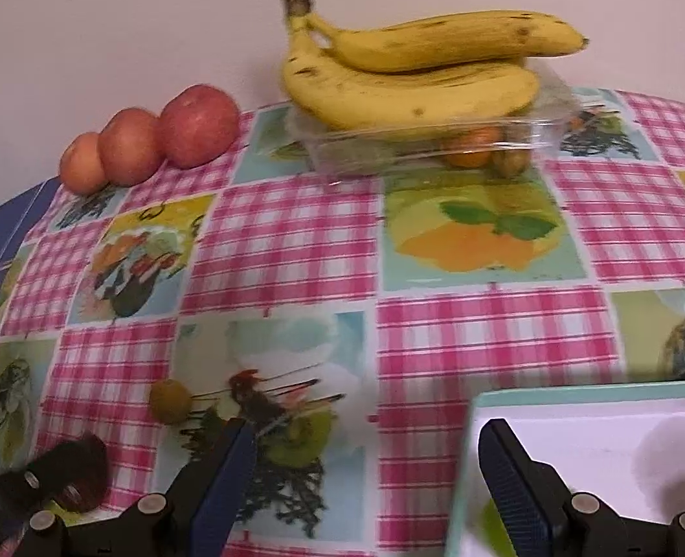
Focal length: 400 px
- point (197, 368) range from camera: 212 millimetres
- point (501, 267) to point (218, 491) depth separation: 128 millimetres
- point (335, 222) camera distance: 252 millimetres
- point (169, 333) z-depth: 230 millimetres
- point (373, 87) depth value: 220 millimetres
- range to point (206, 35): 330 millimetres
